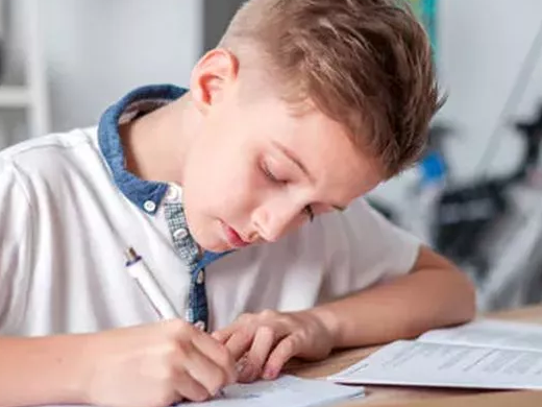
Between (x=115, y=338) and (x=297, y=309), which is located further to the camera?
(x=297, y=309)

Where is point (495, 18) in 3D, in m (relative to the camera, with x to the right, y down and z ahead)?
(0.44, -0.36, 1.83)

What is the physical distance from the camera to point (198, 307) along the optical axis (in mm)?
1005

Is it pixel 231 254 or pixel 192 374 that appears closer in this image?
pixel 192 374

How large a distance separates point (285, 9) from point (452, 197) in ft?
3.82

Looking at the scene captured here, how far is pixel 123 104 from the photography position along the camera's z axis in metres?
1.04

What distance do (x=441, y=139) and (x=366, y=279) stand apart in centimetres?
89

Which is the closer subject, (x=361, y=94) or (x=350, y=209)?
(x=361, y=94)

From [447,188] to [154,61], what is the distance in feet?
2.75

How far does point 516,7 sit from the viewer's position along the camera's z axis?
178cm

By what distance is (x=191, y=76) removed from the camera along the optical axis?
3.06ft

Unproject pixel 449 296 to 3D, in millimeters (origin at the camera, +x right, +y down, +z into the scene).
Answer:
(211, 110, 1108)

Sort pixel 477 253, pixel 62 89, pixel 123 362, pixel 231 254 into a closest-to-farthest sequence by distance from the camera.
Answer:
pixel 123 362
pixel 231 254
pixel 477 253
pixel 62 89

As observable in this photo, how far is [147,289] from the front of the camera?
3.22 feet

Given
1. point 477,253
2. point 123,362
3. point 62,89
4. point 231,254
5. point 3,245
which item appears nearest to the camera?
point 123,362

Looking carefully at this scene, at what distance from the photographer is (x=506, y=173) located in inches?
72.1

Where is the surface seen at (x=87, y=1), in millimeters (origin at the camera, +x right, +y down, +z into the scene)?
(-439, -482, 2286)

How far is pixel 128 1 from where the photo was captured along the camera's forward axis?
2.34 metres

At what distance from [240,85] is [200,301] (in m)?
0.25

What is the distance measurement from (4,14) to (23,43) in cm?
8

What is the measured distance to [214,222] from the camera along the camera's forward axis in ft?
2.93

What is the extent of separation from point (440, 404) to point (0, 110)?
1.71 metres

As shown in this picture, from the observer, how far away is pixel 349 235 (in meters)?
1.16
